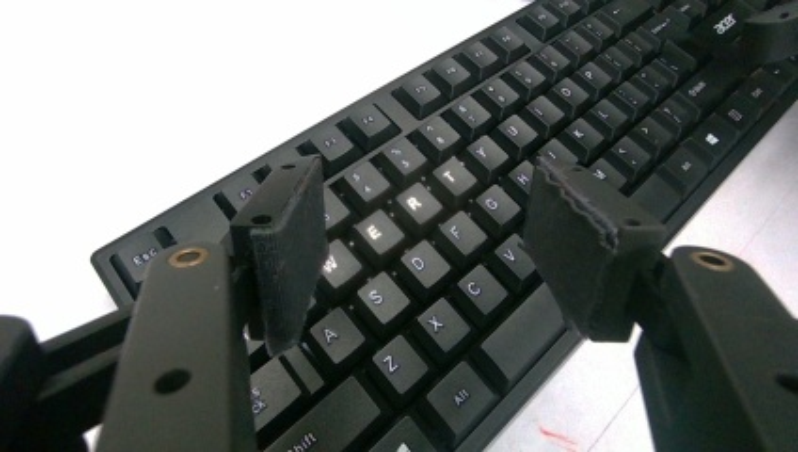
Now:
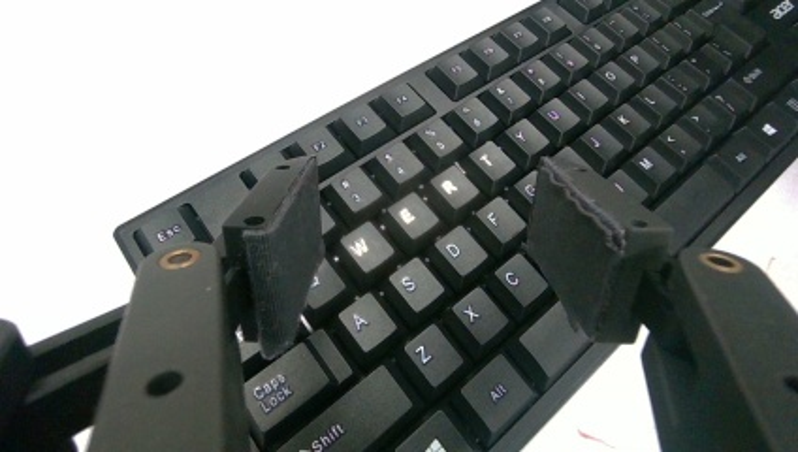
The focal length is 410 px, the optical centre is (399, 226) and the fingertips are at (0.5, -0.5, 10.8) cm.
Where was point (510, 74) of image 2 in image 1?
[472, 92]
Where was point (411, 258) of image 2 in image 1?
[378, 272]
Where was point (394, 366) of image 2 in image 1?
[363, 376]
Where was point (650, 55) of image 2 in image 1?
[603, 71]
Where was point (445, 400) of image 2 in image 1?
[411, 406]
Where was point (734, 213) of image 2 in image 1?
[680, 220]
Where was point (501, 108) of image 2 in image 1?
[463, 125]
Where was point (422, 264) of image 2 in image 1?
[389, 278]
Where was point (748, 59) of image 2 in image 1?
[693, 73]
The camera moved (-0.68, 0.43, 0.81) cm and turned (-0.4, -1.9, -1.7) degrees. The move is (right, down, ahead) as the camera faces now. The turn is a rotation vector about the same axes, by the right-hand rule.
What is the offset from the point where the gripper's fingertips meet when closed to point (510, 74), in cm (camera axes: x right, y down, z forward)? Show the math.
Match in image 1: (472, 92)
Lens distortion: small
With the camera's turn undone = (472, 92) rotated by (0.4, 1.9, 1.7) degrees = (490, 90)
Shift in x = 490 − 510 = -20 px
Pixels from centre = 490 − 399 = 91 px
Depth = (focal length × move right − pixels from centre × move ahead) ÷ shift = (410 × (-0.68) − 91 × 0.81) ÷ (-20) = (-278.8 − 73.71) ÷ (-20) = -352.51 ÷ (-20) = 17.6 cm
Right of the camera = (x − centre x) × depth ÷ focal length = (510 − 399) × 17.6 ÷ 410 = 4.8 cm
Down from the camera = (y − centre y) × depth ÷ focal length = (74 − 226) × 17.6 ÷ 410 = -6.5 cm
From the fingertips = (right, down, depth) − fingertips = (4.8, -6.5, 17.6) − (0.5, -0.5, 10.8) = (4.3, -6.0, 6.8) cm
Would closing now pinch that exact spot? no
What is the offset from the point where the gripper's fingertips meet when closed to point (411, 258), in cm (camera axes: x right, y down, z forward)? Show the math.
Match in image 1: (378, 272)
Lens distortion: small
With the camera's turn undone = (378, 272) rotated by (0.4, 1.9, 1.7) degrees = (390, 269)
Shift in x = 390 − 411 = -21 px
Pixels from centre = 390 − 399 = -9 px
Depth = (focal length × move right − pixels from centre × move ahead) ÷ shift = (410 × (-0.68) − (-9) × 0.81) ÷ (-21) = (-278.8 − (-7.29)) ÷ (-21) = -271.51 ÷ (-21) = 12.9 cm
Right of the camera = (x − centre x) × depth ÷ focal length = (411 − 399) × 12.9 ÷ 410 = 0.4 cm
Down from the camera = (y − centre y) × depth ÷ focal length = (258 − 226) × 12.9 ÷ 410 = 1.0 cm
From the fingertips = (right, down, depth) − fingertips = (0.4, 1.0, 12.9) − (0.5, -0.5, 10.8) = (-0.1, 1.5, 2.1) cm
Would closing now pinch that exact spot? no
